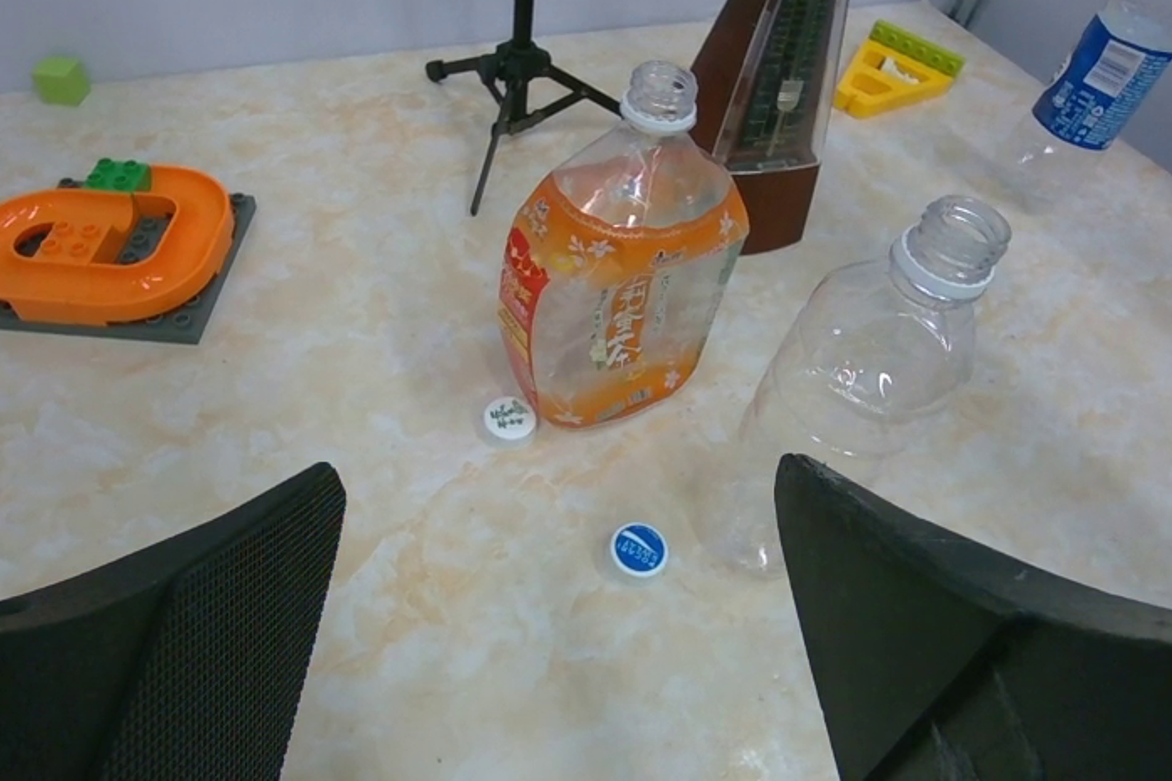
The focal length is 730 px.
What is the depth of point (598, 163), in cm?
31.0
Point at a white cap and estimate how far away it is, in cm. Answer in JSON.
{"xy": [511, 420], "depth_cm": 40.0}
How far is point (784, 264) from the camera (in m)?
0.523
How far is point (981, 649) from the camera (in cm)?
7.8
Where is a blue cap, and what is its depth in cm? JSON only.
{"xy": [635, 546], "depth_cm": 35.7}
